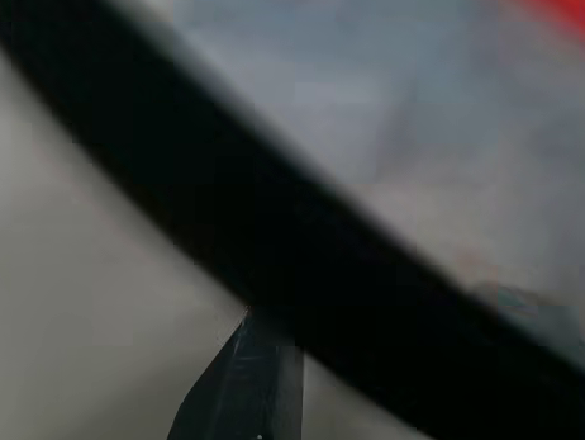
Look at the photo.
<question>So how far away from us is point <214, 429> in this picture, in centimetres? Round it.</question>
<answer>6</answer>
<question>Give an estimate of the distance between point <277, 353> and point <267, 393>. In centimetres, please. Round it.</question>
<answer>1</answer>
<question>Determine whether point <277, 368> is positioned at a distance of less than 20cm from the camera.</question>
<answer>yes</answer>
